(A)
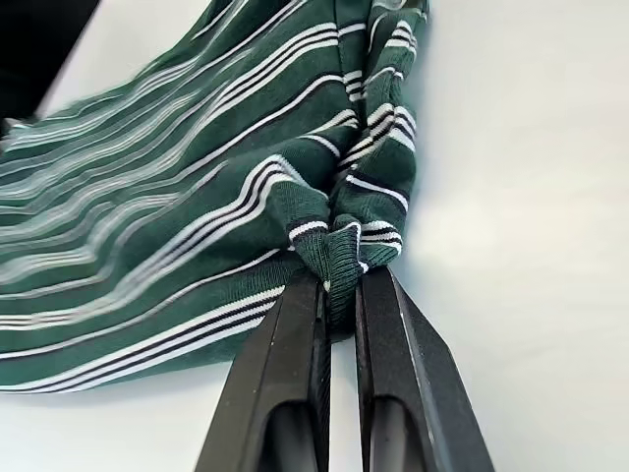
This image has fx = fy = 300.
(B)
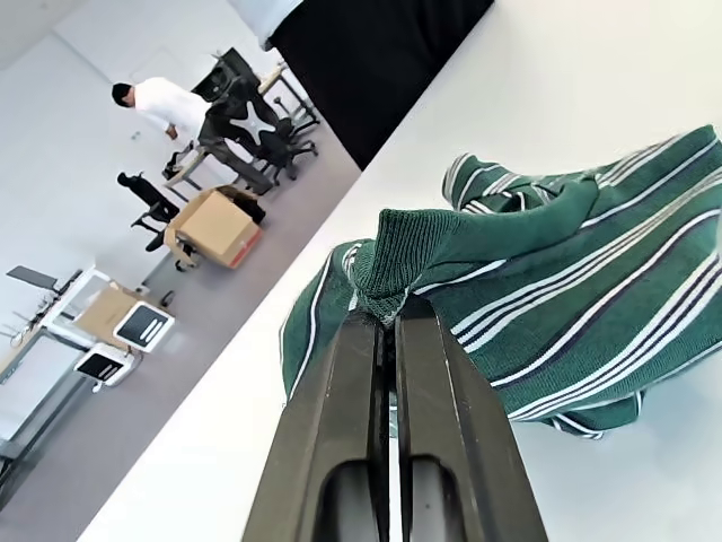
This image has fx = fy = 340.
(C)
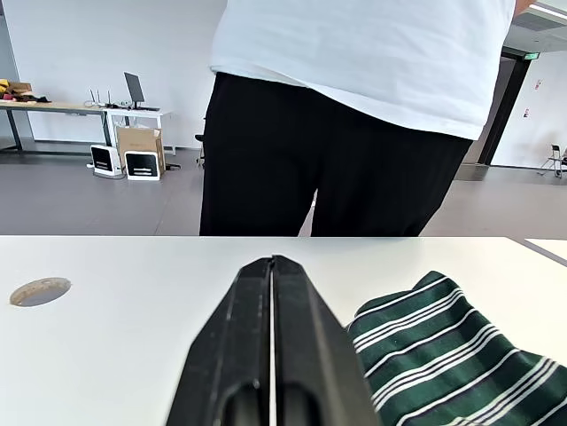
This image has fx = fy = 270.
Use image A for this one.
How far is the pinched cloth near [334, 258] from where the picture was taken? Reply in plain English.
It's about 8 centimeters away.
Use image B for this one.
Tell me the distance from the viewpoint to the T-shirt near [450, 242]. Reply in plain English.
The T-shirt near [450, 242] sits about 9 centimeters away.
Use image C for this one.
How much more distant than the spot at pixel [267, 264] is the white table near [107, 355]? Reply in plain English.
By about 14 centimeters.
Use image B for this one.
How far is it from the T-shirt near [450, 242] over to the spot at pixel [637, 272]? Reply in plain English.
About 9 centimeters.
